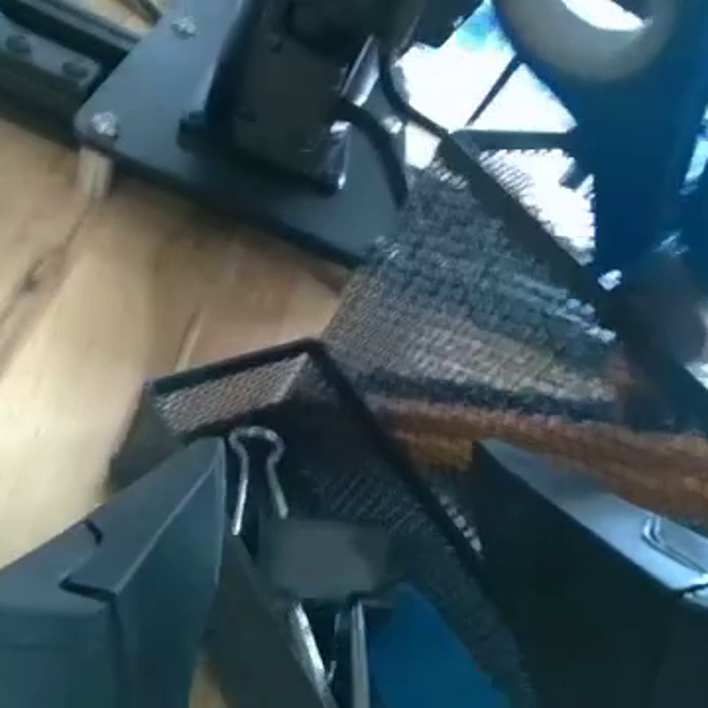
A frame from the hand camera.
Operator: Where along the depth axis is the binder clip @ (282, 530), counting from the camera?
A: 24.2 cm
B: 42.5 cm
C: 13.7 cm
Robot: C
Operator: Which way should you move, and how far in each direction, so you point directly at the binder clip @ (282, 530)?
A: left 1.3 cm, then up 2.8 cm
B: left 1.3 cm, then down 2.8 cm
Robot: B
